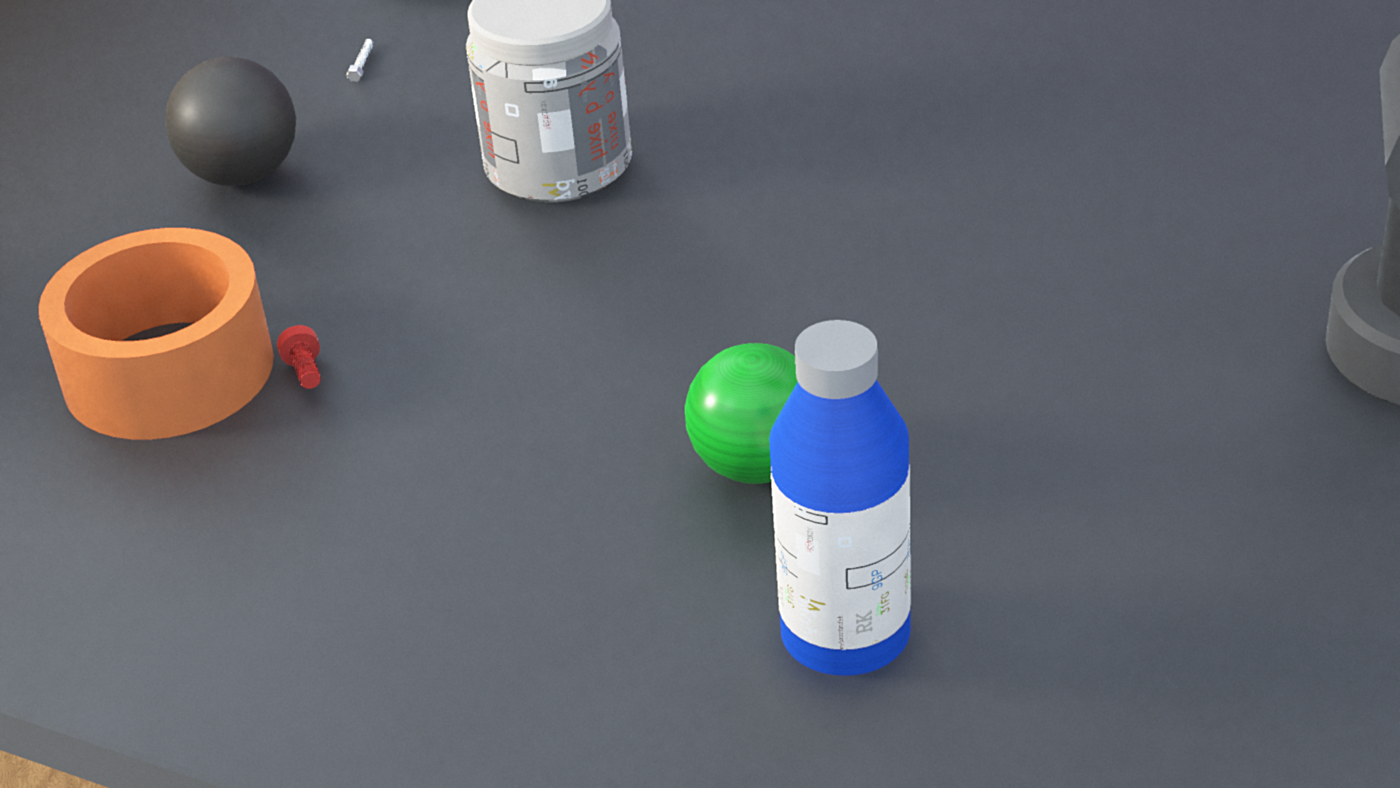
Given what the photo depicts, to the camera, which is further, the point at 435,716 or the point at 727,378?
the point at 727,378

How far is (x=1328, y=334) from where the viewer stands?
41.11 inches

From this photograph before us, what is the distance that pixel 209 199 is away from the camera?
1207 mm

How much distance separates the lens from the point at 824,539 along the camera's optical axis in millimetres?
871

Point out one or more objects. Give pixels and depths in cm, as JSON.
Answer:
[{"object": "bolt", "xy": [301, 353], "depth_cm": 107.7}]

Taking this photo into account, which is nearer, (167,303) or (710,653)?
(710,653)

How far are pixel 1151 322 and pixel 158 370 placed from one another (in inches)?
17.92

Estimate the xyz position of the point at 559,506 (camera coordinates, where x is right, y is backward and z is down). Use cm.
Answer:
(-6.1, -100.5, 4.9)

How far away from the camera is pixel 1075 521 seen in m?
0.977

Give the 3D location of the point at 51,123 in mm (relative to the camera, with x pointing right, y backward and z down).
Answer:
(-357, -1275, -149)

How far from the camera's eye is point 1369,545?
954 millimetres

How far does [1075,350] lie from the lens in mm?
1065

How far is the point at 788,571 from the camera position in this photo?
89.6 centimetres

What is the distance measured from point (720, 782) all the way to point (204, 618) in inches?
9.36

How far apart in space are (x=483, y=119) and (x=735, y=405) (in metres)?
0.274

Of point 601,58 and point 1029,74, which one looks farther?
point 1029,74

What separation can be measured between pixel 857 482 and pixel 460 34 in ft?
1.837

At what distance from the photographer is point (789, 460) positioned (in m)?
0.859
